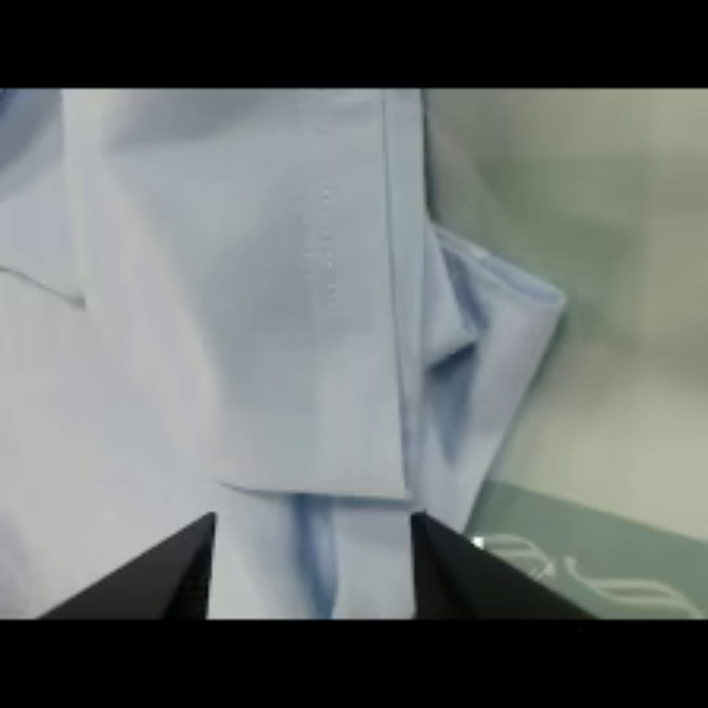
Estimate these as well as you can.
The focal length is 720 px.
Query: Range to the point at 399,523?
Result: Roughly 21.7 cm.
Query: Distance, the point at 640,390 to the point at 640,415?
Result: Roughly 0.6 cm.
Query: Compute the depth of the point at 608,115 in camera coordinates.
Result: Roughly 14.2 cm.
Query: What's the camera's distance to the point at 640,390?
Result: Roughly 15.5 cm.
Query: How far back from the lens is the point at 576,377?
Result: Roughly 16.4 cm.
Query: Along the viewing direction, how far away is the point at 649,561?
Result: Roughly 16.5 cm.
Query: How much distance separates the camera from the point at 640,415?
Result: Roughly 15.7 cm.
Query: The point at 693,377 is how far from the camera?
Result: Roughly 14.6 cm.
